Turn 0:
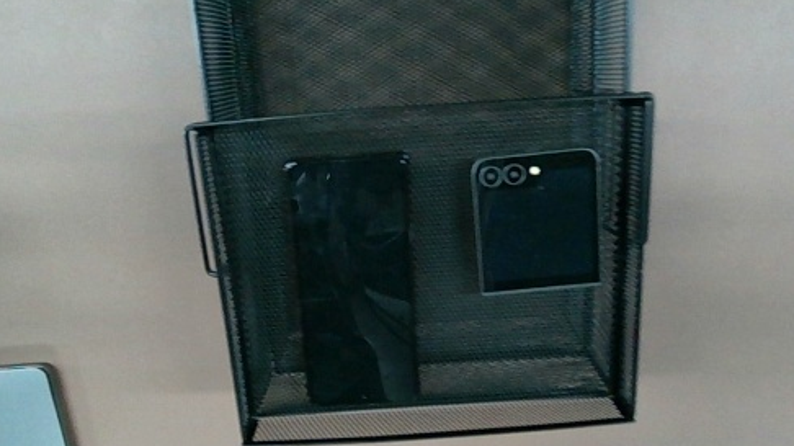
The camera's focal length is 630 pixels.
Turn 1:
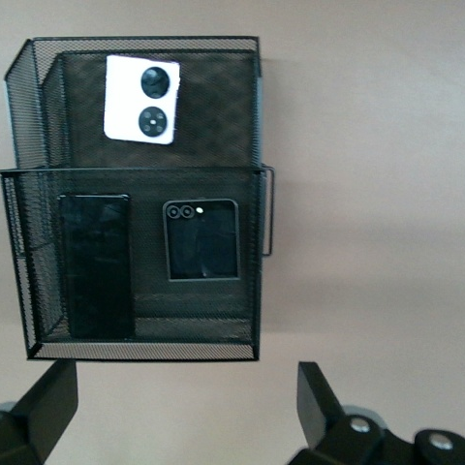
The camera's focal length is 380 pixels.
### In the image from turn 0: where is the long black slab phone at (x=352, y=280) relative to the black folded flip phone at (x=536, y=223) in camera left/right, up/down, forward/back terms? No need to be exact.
107 mm left; 33 mm down; 12 mm forward.

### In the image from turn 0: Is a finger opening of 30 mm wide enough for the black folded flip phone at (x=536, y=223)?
No.

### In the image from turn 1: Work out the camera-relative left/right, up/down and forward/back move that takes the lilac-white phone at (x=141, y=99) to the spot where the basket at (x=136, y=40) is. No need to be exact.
17 mm left; 90 mm up; 51 mm forward.

